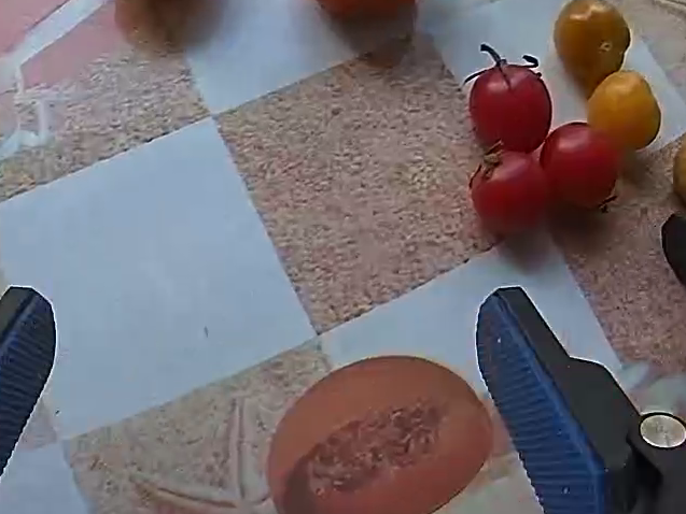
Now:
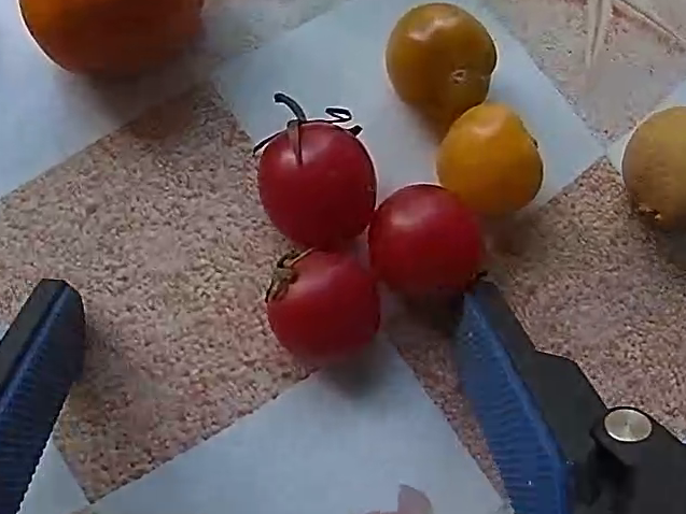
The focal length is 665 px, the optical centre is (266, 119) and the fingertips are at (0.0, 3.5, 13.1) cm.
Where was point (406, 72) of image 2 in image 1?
[568, 42]
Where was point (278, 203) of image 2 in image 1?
[485, 117]
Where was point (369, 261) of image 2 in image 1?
[541, 170]
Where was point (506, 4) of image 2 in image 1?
[632, 11]
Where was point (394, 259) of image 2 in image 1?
[558, 172]
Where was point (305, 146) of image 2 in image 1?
[509, 78]
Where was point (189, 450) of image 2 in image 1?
[400, 296]
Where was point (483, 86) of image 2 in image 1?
[620, 59]
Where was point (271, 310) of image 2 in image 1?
[475, 192]
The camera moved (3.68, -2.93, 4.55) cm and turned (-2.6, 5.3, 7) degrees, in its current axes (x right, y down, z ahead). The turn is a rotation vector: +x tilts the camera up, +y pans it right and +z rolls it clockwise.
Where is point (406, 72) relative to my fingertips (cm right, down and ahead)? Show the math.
In image 1: (568, 42)
Lens distortion: too large to triangulate
Depth by eye ~ 12.9 cm
Right of the camera = (x - centre x) * depth / focal length = (406 - 266) * 12.9 / 665 = 2.7 cm
Down from the camera = (y - centre y) * depth / focal length = (72 - 119) * 12.9 / 665 = -0.9 cm
From the fingertips = (right, down, depth) - fingertips = (2.7, -0.9, 12.9) - (0.0, 3.5, 13.1) = (2.7, -4.4, -0.2) cm
Would the fingertips close on that exact spot? no
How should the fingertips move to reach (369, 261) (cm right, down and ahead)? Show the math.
In image 1: (541, 170)
Lens distortion: large, but it mostly cancels out here
Without the rotation = (541, 170) rotated by (2.6, -5.3, -7) degrees = (473, 110)
Parallax in y = 110 - 261 = -151 px
Pixels from centre = 110 - 119 = -9 px
Depth = (focal length * move down - pixels from centre * move ahead) / parallax = (665 * (-2.93) - (-9) * 4.55) / (-151) = (-1948.45 - (-40.95)) / (-151) = -1907.5 / (-151) = 12.6 cm
Right of the camera = (x - centre x) * depth / focal length = (369 - 266) * 12.6 / 665 = 2.0 cm
Down from the camera = (y - centre y) * depth / focal length = (261 - 119) * 12.6 / 665 = 2.7 cm
From the fingertips = (right, down, depth) - fingertips = (2.0, 2.7, 12.6) - (0.0, 3.5, 13.1) = (2.0, -0.8, -0.5) cm
Would the fingertips close on that exact spot? maybe
